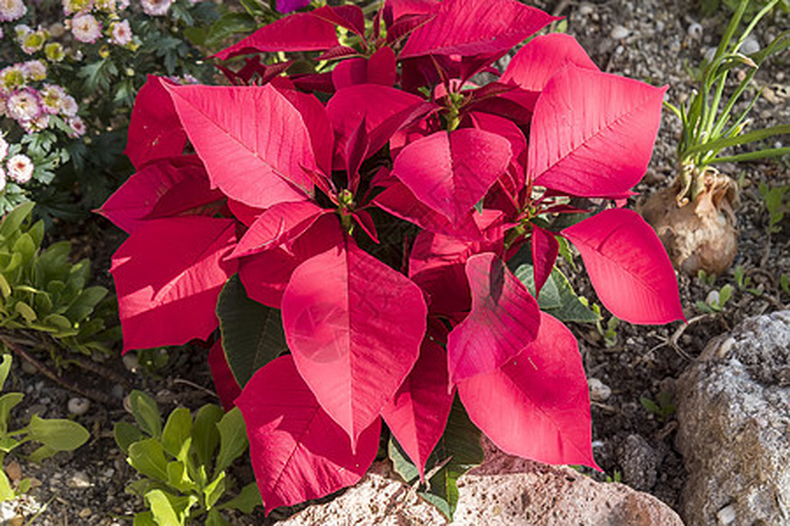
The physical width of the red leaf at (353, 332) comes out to 3.1 inches.
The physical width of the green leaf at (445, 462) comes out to 2.3 inches.
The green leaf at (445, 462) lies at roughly 32.0 inches from the camera.
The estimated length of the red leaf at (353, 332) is 4.6 inches.
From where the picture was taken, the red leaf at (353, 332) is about 28.1 inches away.
